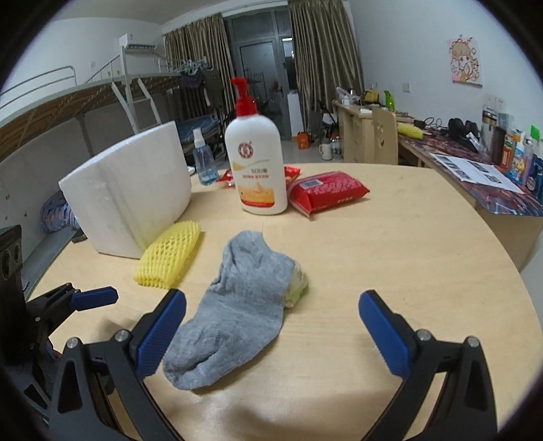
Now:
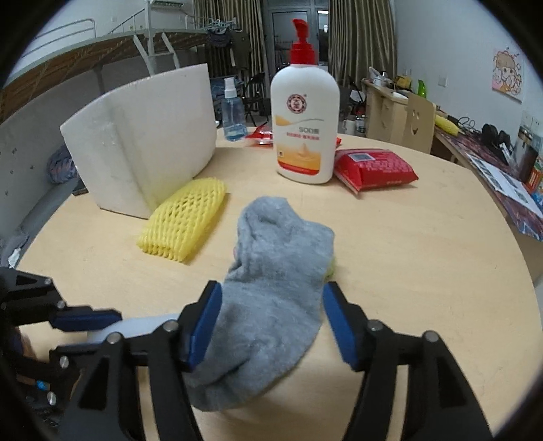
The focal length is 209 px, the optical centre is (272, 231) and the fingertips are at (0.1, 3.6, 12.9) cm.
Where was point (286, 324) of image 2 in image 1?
[247, 326]
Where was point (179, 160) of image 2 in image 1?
[160, 208]
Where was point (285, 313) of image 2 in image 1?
[249, 318]
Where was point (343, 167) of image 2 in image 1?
[295, 196]
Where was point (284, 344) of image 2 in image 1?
[243, 340]
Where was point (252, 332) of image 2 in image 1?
[217, 329]
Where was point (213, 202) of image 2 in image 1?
[190, 240]
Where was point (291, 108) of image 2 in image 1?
[241, 155]
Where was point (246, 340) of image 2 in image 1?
[212, 335]
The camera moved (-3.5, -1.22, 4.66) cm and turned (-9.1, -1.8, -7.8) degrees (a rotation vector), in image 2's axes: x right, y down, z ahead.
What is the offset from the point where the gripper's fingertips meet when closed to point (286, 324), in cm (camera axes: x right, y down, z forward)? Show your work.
In image 1: (247, 326)
Lens distortion: too large to triangulate
Depth by eye ≈ 12.3 cm
Right of the camera ≈ 0.9 cm
Down from the camera ≈ 6.0 cm
From the fingertips = (right, down, depth) - fingertips = (0.9, 6.0, 12.3) - (0.1, 3.6, 12.9) = (0.8, 2.4, -0.6) cm
Would the fingertips close on that exact spot? no
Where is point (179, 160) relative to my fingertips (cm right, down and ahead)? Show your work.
In image 1: (160, 208)
Lens distortion: too large to triangulate
Depth by eye ≈ 23.9 cm
Right of the camera ≈ -12.0 cm
Down from the camera ≈ -9.1 cm
From the fingertips = (right, down, depth) - fingertips = (-12.0, -9.1, 23.9) - (0.1, 3.6, 12.9) = (-12.1, -12.7, 11.0) cm
Would the fingertips close on that exact spot? no
